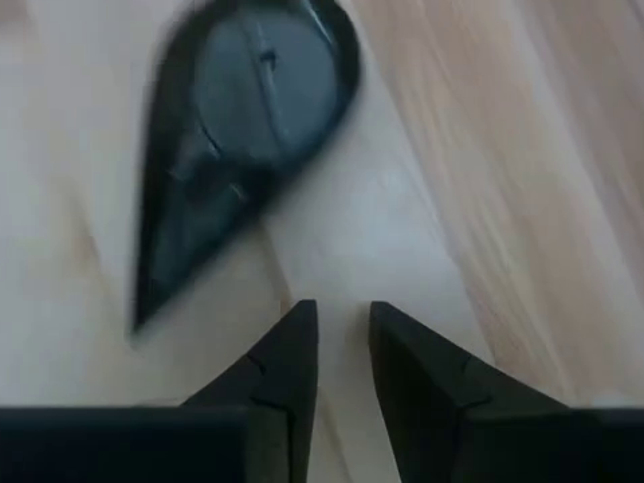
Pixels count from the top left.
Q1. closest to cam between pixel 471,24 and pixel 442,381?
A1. pixel 442,381

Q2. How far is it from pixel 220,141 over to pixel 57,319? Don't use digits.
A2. six centimetres

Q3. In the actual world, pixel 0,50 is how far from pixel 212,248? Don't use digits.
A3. eight centimetres

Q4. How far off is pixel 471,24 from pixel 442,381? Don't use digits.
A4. ten centimetres

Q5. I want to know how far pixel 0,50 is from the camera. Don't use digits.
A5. twelve centimetres

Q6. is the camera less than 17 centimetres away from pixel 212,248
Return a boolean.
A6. true

